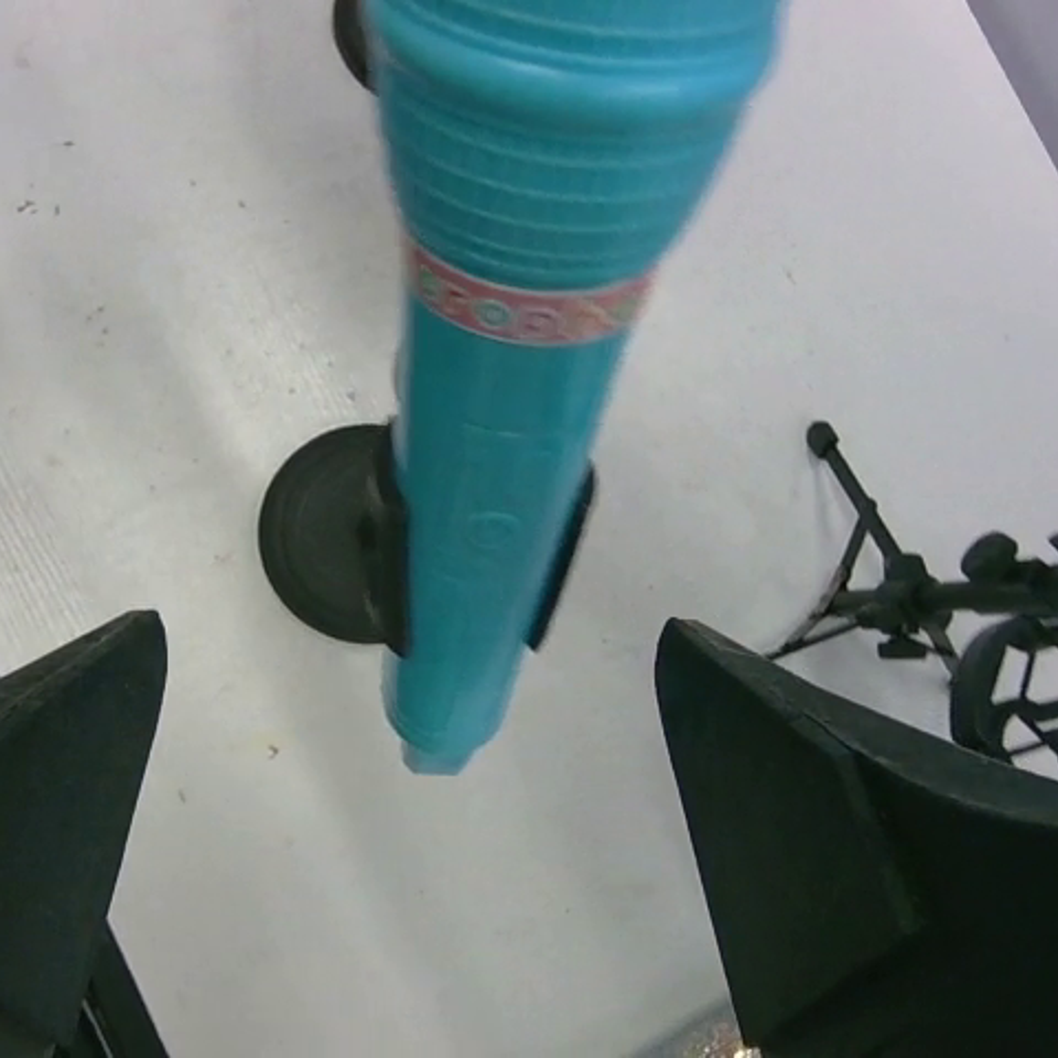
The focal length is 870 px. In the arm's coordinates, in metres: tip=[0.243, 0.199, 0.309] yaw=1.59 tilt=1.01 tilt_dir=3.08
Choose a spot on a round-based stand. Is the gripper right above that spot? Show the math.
Round-based stand: at (316, 497)
Going straight down, the gripper lands at: (394, 637)
Gap right in the picture ≈ -0.015 m
Gap up in the picture ≈ 0.075 m
Picture right, in the arm's axes = (cos(yaw), sin(yaw)) = (cos(1.59), sin(1.59)) = (-0.019, 1.000)
Picture up, in the arm's axes = (-sin(yaw), cos(yaw)) = (-1.000, -0.019)
Move = gap right * picture right + gap up * picture up = -0.015 * (-0.019, 1.000) + 0.075 * (-1.000, -0.019) = (-0.075, -0.016) m
New position = tip + move = (0.243, 0.199) + (-0.075, -0.016) = (0.168, 0.183) m
Length of the move = sqrt((-0.075)^2 + (-0.016)^2) = 0.077 m
Lined up (within 0.02 m)? 0.077 >= 0.02, so no
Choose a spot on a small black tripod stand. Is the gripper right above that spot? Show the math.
Small black tripod stand: at (1052, 622)
Going straight down, the gripper lands at: (394, 637)
Gap right in the picture ≈ 0.219 m
Gap up in the picture ≈ 0.006 m
Picture right, in the arm's axes = (cos(yaw), sin(yaw)) = (cos(1.59), sin(1.59)) = (-0.019, 1.000)
Picture up, in the arm's axes = (-sin(yaw), cos(yaw)) = (-1.000, -0.019)
Move = gap right * picture right + gap up * picture up = 0.219 * (-0.019, 1.000) + 0.006 * (-1.000, -0.019) = (-0.010, 0.219) m
New position = tip + move = (0.243, 0.199) + (-0.010, 0.219) = (0.233, 0.418) m
Length of the move = sqrt((-0.010)^2 + 0.219^2) = 0.219 m
Lined up (within 0.02 m)? 0.219 >= 0.02, so no
